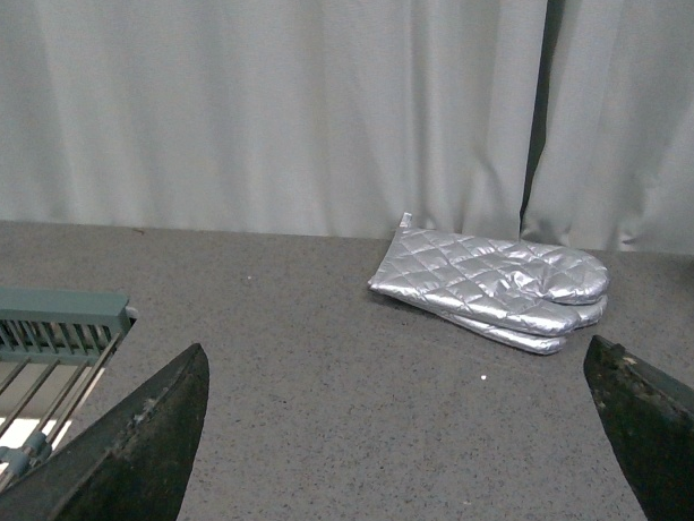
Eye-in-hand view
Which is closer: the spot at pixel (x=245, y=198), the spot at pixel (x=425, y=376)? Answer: The spot at pixel (x=425, y=376).
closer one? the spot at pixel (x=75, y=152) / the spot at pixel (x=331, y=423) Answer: The spot at pixel (x=331, y=423).
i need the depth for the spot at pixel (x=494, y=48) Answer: 51.8 cm.
